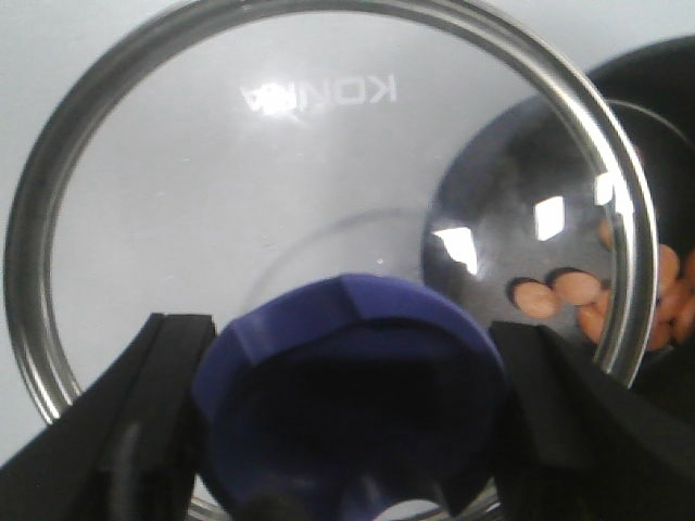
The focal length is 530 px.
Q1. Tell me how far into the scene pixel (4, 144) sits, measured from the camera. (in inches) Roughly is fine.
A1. 10 in

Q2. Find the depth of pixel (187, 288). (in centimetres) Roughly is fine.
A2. 26 cm

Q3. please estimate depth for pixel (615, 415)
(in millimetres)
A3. 78 mm

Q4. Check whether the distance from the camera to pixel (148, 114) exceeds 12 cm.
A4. yes

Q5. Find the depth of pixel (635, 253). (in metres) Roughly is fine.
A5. 0.15 m

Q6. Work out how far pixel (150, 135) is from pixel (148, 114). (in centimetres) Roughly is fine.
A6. 1 cm

